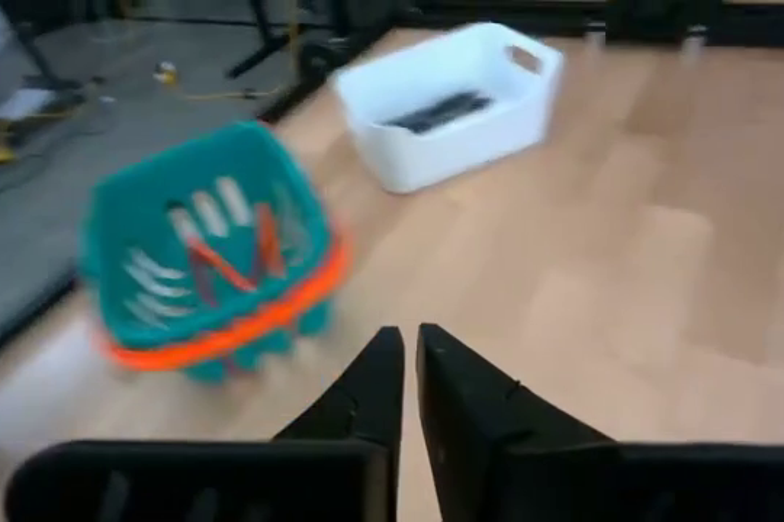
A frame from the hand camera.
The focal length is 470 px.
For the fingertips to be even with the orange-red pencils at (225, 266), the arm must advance 312 millimetres.
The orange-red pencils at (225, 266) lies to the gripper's left.
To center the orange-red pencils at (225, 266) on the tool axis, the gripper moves 130 millimetres left and 93 millimetres down.
